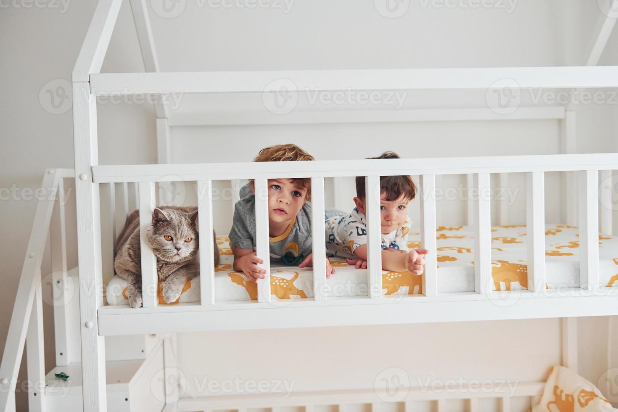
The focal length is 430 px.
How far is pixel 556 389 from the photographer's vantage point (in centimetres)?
163

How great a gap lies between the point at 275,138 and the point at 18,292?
997 millimetres

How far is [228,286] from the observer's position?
92 centimetres

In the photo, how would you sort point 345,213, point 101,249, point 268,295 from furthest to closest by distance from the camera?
point 345,213 → point 101,249 → point 268,295

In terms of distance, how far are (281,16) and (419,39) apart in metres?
0.57

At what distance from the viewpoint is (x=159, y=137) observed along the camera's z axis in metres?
1.63

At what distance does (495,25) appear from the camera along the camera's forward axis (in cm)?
175

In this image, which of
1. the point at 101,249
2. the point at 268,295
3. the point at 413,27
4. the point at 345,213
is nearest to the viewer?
the point at 268,295

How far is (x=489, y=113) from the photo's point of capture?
1.70 m

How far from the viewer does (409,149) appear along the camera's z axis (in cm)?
174

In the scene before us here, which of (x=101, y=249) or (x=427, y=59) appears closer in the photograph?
(x=101, y=249)

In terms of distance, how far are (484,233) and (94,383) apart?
869 mm

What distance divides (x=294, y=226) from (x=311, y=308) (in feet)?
0.83

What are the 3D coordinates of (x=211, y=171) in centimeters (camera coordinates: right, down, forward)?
(-20, -7, 87)

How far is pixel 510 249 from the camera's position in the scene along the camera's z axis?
1167 millimetres

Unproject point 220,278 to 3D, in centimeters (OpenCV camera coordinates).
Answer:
(-19, 16, 92)

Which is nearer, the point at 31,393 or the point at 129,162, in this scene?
the point at 31,393

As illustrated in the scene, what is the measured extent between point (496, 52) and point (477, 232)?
1.18 m

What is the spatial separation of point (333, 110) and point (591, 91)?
1.06 metres

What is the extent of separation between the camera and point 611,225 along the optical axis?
61.7 inches

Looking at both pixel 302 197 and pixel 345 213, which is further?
pixel 345 213

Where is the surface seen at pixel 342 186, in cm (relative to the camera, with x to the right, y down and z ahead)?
(13, -8, 169)

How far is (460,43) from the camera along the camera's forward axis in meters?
1.75
